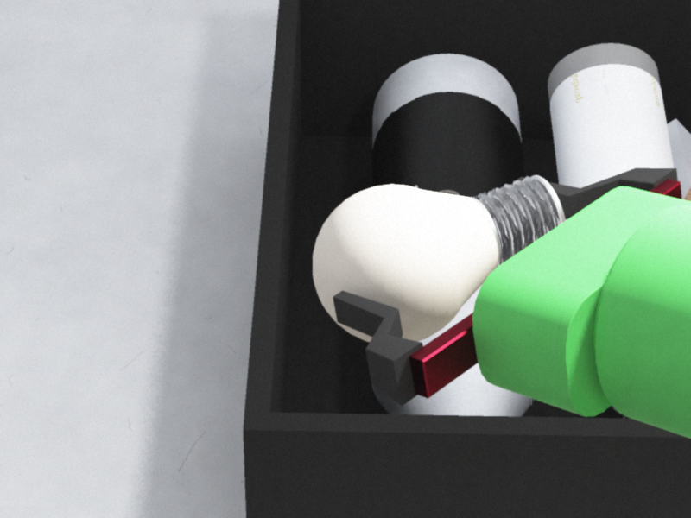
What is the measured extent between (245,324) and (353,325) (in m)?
0.487

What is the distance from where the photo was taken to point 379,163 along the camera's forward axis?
3.499 ft

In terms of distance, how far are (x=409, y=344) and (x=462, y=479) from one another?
0.311 m

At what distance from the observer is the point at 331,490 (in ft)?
2.783

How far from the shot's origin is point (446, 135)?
1.044m

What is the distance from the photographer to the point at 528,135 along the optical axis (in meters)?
1.197

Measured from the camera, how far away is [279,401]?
0.929m

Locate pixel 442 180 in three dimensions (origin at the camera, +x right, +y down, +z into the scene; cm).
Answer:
(5.2, -4.2, 101.1)

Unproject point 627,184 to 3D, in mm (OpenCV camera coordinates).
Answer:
(93, -25, 617)

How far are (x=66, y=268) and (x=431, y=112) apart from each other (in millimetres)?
233

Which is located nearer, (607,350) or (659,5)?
(607,350)

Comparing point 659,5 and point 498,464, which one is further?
point 659,5

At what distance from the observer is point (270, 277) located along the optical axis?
2.974 feet

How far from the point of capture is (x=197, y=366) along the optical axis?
3.393 feet

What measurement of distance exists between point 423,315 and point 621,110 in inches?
16.43

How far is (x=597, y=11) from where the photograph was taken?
1.138 m

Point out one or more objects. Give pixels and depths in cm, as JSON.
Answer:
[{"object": "bulb", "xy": [427, 247], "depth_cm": 58.1}]

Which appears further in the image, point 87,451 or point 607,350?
point 87,451
